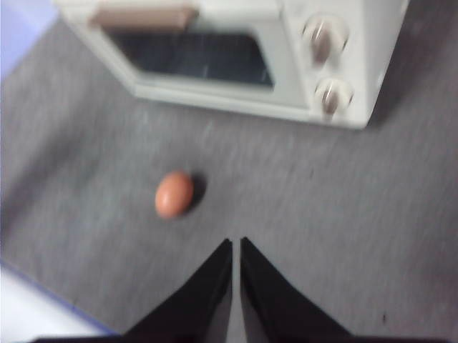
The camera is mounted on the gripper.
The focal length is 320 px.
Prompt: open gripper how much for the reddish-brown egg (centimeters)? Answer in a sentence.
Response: I'd put it at 4.3 centimetres.

